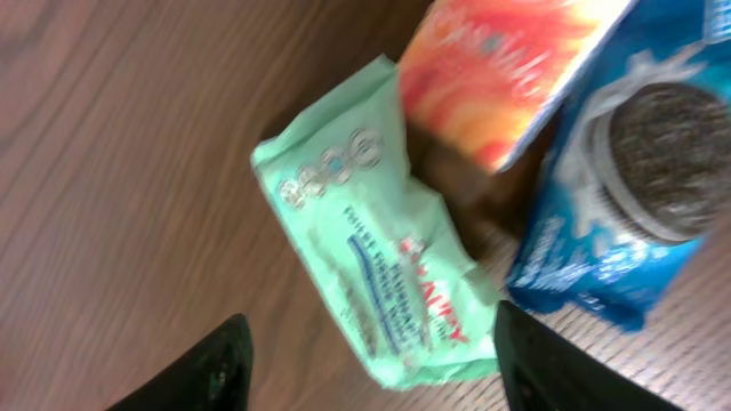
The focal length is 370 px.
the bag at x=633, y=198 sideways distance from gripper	Right: 3 inches
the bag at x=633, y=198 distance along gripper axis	1 inch
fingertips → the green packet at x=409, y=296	2 inches
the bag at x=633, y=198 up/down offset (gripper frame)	Up: 1 inch
